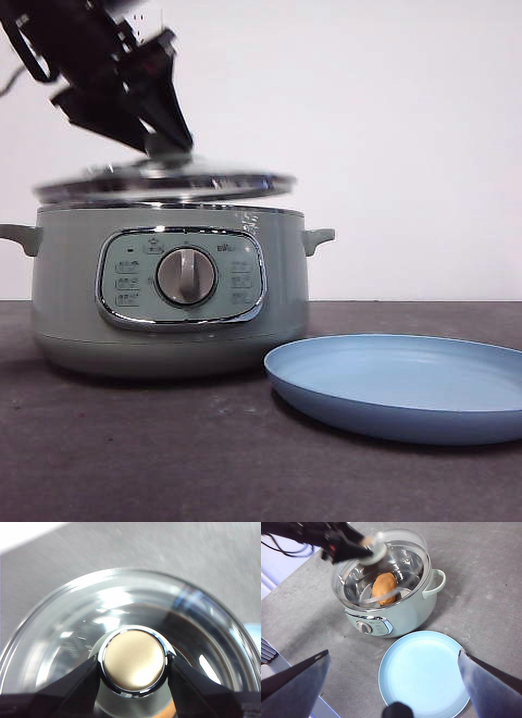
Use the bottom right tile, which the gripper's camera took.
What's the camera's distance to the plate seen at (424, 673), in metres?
approx. 0.406 m
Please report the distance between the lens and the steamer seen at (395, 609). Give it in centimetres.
approx. 38.0 cm
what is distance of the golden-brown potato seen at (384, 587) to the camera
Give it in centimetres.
approx. 45.8 cm
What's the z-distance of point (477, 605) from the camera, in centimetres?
approx. 47.4 cm
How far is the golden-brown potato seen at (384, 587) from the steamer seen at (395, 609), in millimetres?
approx. 103 mm
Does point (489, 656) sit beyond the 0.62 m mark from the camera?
no
